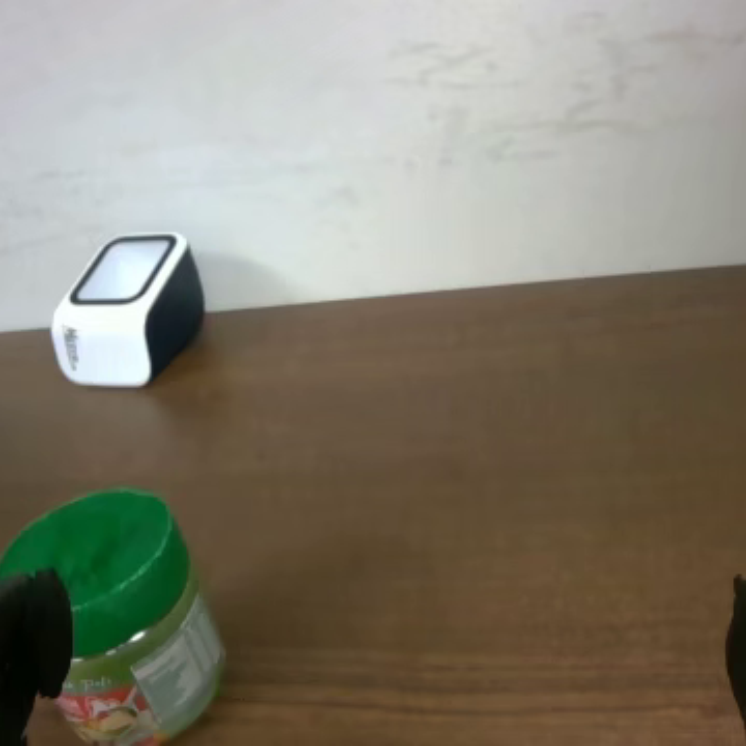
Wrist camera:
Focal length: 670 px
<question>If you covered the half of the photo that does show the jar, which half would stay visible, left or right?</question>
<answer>Right.</answer>
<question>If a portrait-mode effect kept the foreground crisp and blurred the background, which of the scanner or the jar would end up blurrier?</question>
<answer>The scanner.</answer>
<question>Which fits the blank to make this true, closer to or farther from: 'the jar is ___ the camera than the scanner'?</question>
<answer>Closer to.</answer>
